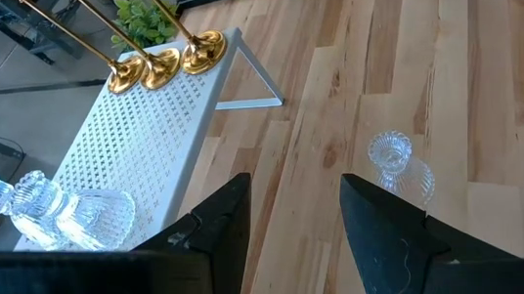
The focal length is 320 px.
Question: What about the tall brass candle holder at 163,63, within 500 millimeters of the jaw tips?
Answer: yes

